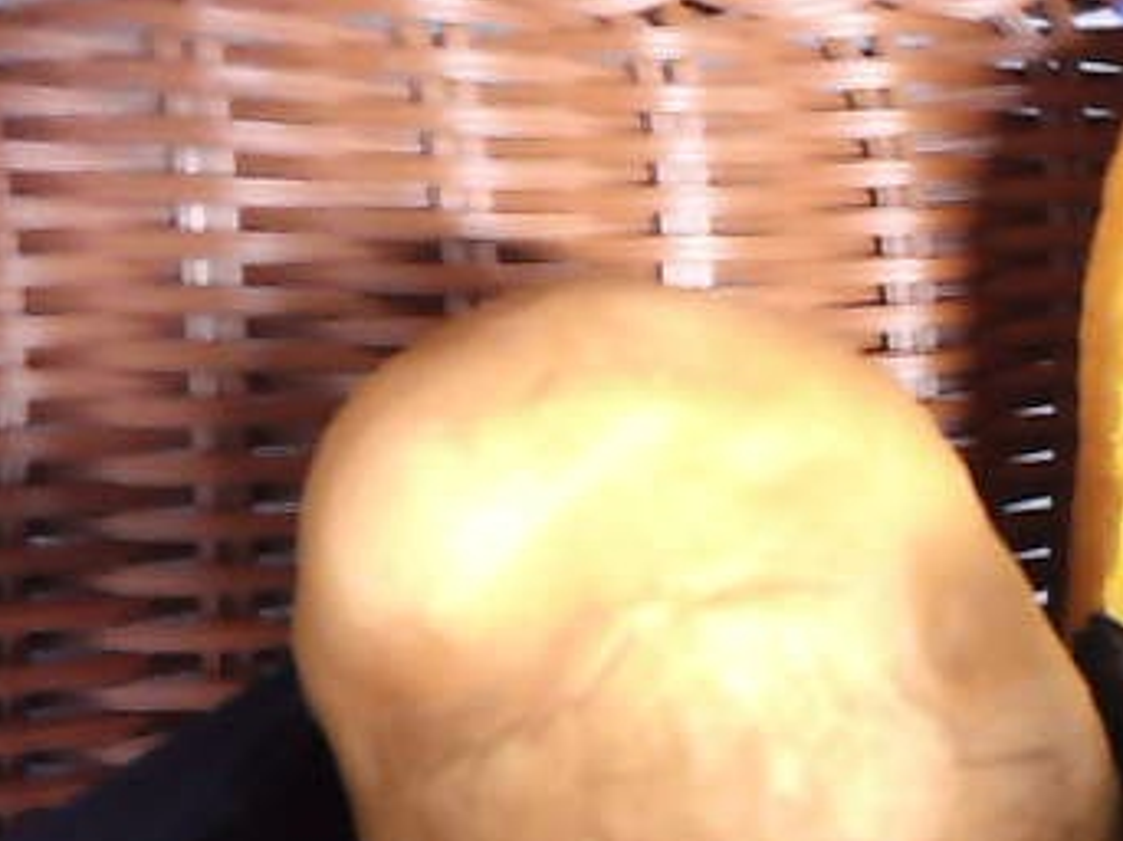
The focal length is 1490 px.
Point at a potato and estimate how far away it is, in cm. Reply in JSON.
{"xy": [707, 730], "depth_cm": 9.4}
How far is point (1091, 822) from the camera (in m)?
0.11
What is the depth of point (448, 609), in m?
0.10
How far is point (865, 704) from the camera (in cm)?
9.8
